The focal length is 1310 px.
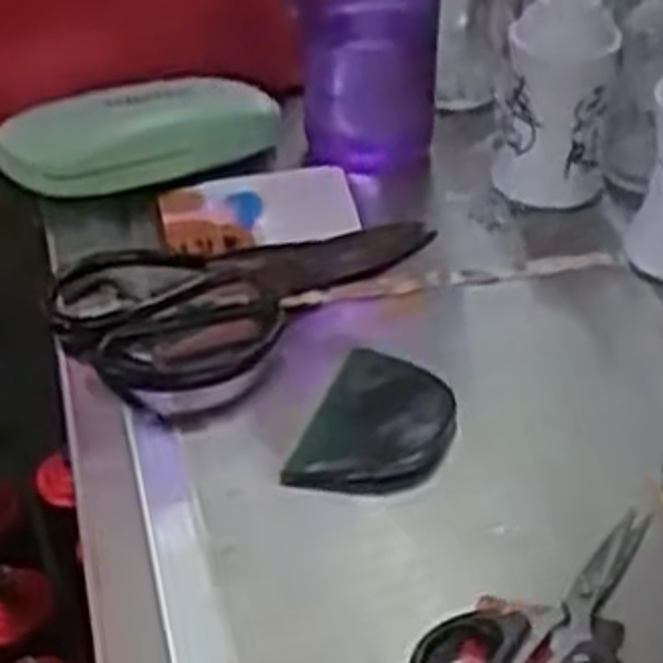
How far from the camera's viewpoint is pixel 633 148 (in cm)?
70.7

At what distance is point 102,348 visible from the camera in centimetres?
55.9

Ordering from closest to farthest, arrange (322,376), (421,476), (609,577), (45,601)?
(609,577) → (421,476) → (322,376) → (45,601)

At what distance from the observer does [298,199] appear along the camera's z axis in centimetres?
68.5

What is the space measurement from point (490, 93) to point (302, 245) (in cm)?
21.1

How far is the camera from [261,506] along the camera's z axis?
1.642 feet

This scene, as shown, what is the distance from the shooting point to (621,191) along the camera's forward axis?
2.331 ft

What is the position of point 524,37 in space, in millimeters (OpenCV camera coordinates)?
(95, -144, 658)

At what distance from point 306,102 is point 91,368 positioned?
0.28m

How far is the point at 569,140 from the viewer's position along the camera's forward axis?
0.68 meters

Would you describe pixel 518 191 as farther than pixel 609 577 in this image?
Yes

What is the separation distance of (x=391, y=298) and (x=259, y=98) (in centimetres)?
18.2

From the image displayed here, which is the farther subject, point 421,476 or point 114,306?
point 114,306

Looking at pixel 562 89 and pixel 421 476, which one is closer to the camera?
pixel 421 476

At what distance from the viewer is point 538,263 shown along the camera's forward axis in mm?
645

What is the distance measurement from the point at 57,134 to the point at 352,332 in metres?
0.18

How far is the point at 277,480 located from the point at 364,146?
0.29 metres

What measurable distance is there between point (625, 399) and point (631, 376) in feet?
0.07

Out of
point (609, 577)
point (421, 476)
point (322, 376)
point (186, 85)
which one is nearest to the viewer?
point (609, 577)

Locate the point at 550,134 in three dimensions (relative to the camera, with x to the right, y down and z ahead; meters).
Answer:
(0.111, -0.099, 0.672)

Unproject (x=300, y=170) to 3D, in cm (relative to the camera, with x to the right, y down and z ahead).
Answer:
(-1.6, -8.5, 70.7)

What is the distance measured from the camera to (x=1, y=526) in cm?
110.8

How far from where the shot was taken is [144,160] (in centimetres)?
67.3
